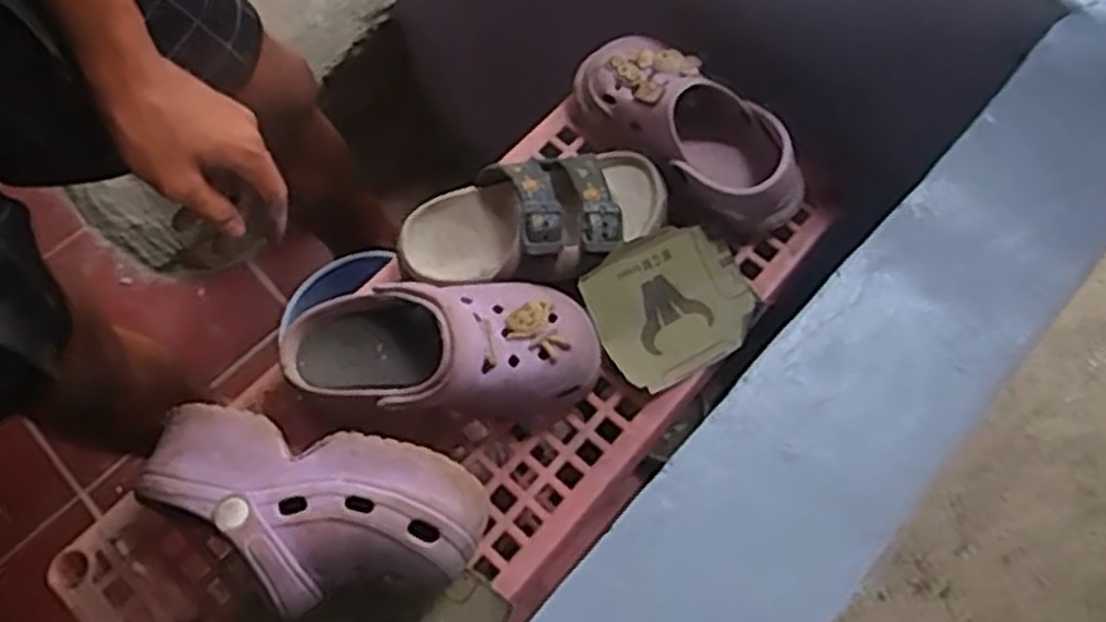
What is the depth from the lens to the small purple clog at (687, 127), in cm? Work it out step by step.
Edge pixels: (581, 62), (799, 212)
Real size across the view ≈ 19.2 cm
Apparent size = sqrt((799 - 581)^2 + (212 - 62)^2) = 265 px
Focal length ≈ 880 px
Distance = focal length * real size / apparent size = 880 * 19.2 / 265 = 63.8 cm
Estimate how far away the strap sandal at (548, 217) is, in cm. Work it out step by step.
Edge pixels: (401, 228), (667, 212)
Real size across the view ≈ 18.1 cm
Apparent size = sqrt((667 - 401)^2 + (228 - 212)^2) = 266 px
Distance = focal length * real size / apparent size = 880 * 18.1 / 266 = 59.9 cm
